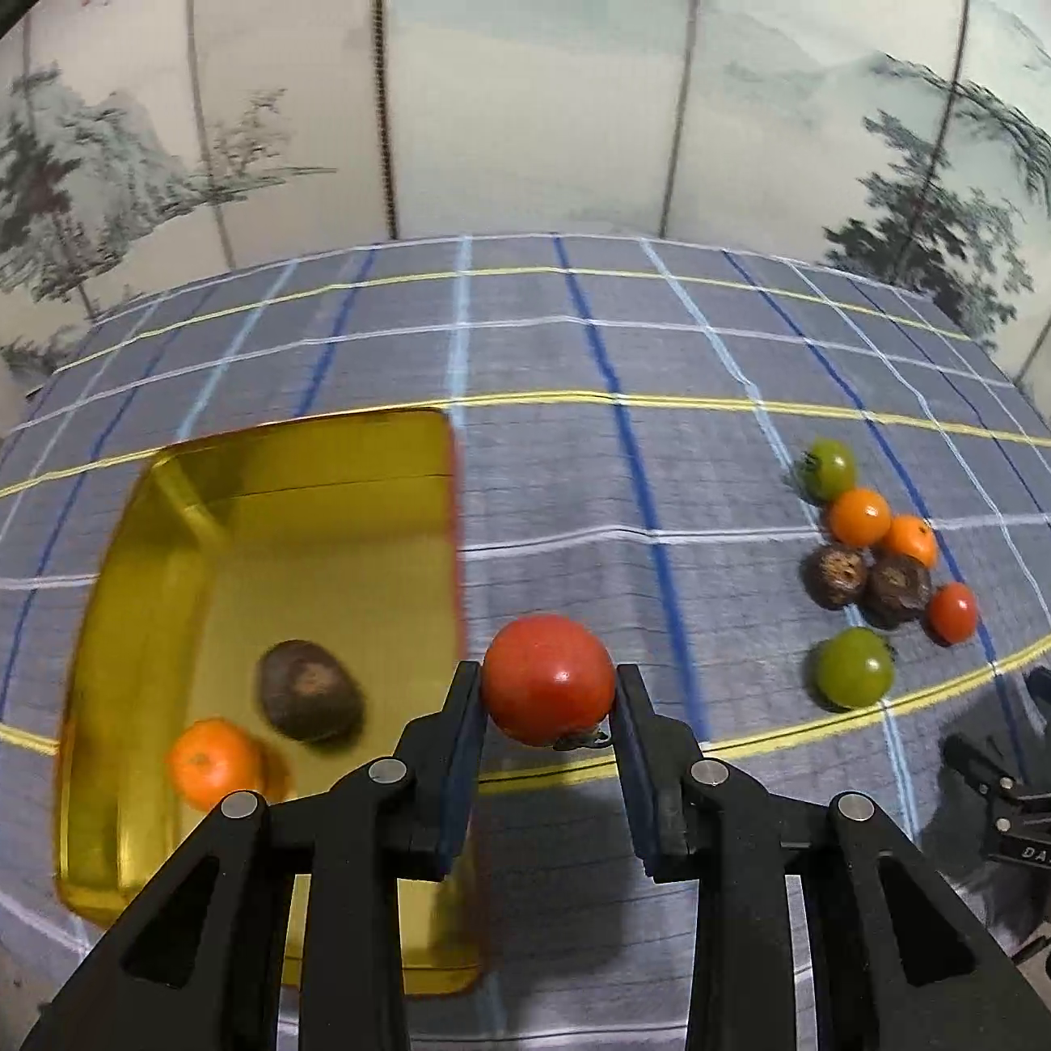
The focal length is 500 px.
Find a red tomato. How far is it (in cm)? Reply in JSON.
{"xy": [548, 677], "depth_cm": 10.3}
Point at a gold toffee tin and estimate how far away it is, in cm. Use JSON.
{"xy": [140, 583], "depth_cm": 19.4}
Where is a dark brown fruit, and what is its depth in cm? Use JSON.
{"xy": [310, 690], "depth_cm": 16.8}
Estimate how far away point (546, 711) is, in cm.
10.2
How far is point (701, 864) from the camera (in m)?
0.062
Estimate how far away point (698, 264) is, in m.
0.476
